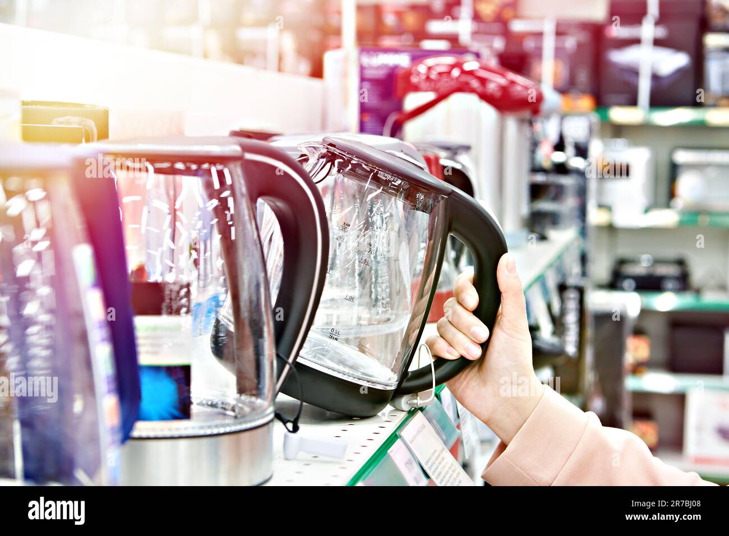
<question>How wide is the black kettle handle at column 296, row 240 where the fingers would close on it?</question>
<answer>Something like 3 cm.</answer>
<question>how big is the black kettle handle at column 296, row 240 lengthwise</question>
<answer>About 18 cm, I think.</answer>
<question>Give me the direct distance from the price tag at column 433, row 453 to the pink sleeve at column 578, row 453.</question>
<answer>approx 18 cm</answer>
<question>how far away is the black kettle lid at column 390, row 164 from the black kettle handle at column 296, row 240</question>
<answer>About 12 cm.</answer>
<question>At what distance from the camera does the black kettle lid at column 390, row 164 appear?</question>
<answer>About 101 cm from the camera.</answer>
